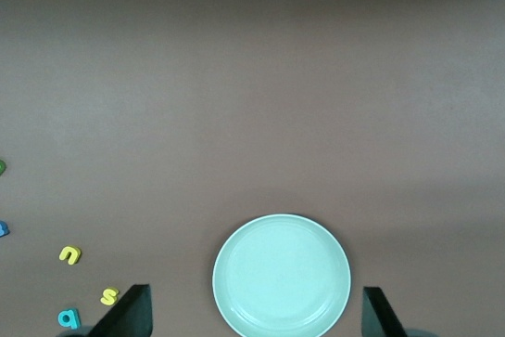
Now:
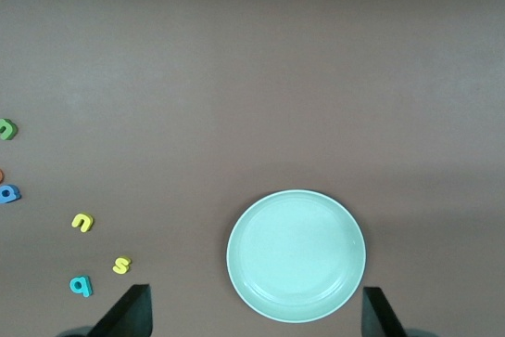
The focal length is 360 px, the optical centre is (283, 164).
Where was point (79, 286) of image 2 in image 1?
[67, 319]
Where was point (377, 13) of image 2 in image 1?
[349, 40]
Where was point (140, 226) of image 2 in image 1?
[127, 257]
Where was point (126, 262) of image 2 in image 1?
[114, 293]
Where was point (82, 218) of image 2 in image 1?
[70, 251]
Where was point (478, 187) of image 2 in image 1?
[459, 204]
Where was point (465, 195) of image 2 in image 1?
[447, 212]
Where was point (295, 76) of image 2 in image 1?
[272, 104]
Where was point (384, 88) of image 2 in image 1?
[359, 111]
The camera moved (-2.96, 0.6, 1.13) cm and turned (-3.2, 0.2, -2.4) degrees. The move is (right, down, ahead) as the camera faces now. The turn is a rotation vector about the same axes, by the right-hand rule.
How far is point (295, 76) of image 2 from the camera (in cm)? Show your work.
In image 1: (272, 104)
Lens distortion: small
Without the rotation = (272, 104) rotated by (3.2, -0.2, 2.4) degrees = (274, 83)
Shift in x = 274 - 295 = -21 px
Pixels from centre = 274 - 283 = -9 px
Depth = (focal length · move right - pixels from centre · move ahead) / shift = (360 · (-2.96) - (-9) · 1.13) / (-21) = (-1065.6 - (-10.17)) / (-21) = -1055.43 / (-21) = 50.3 cm
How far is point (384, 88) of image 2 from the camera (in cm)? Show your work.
In image 1: (359, 111)
Lens distortion: small
Without the rotation = (359, 111) rotated by (3.2, -0.2, 2.4) degrees = (361, 94)
Shift in x = 361 - 384 = -23 px
Pixels from centre = 361 - 283 = 78 px
Depth = (focal length · move right - pixels from centre · move ahead) / shift = (360 · (-2.96) - 78 · 1.13) / (-23) = (-1065.6 - 88.14) / (-23) = -1153.74 / (-23) = 50.2 cm
